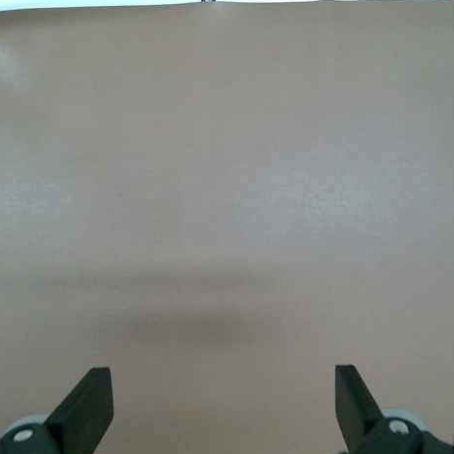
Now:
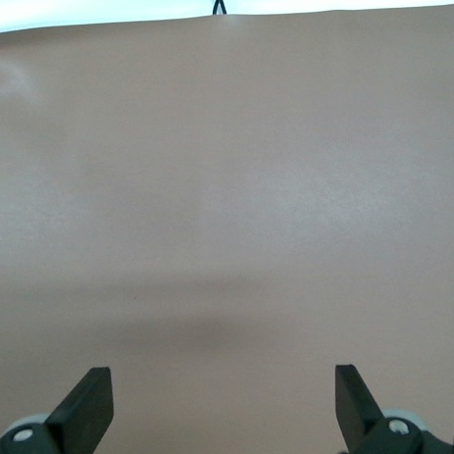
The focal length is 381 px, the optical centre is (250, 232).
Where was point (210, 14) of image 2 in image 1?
[198, 0]
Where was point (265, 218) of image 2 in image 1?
[248, 211]
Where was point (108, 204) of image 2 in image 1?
[90, 192]
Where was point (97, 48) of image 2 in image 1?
[82, 32]
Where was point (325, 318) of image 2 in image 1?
[306, 314]
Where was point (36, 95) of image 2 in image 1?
[19, 79]
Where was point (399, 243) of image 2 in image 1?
[384, 240]
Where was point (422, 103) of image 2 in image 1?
[411, 98]
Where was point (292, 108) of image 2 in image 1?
[279, 99]
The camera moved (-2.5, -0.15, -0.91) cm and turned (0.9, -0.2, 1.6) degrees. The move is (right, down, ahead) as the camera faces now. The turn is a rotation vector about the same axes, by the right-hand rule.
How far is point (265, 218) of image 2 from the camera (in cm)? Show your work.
In image 1: (248, 211)
Lens distortion: small
With the camera's turn undone = (248, 211) rotated by (-0.9, 0.2, -1.6) degrees = (249, 217)
Disparity in x = 249 − 265 = -16 px
Pixels from centre = 249 − 250 = -1 px
Depth = (focal length × move right − pixels from centre × move ahead) ÷ disparity = (381 × (-2.5) − (-1) × (-0.91)) ÷ (-16) = (-952.5 − 0.91) ÷ (-16) = -953.41 ÷ (-16) = 59.6 cm
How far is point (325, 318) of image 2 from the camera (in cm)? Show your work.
In image 1: (306, 314)
Lens distortion: small
With the camera's turn undone = (306, 314) rotated by (-0.9, 0.2, -1.6) degrees = (310, 319)
Disparity in x = 310 − 325 = -15 px
Pixels from centre = 310 − 250 = 60 px
Depth = (focal length × move right − pixels from centre × move ahead) ÷ disparity = (381 × (-2.5) − 60 × (-0.91)) ÷ (-15) = (-952.5 − (-54.6)) ÷ (-15) = -897.9 ÷ (-15) = 59.9 cm
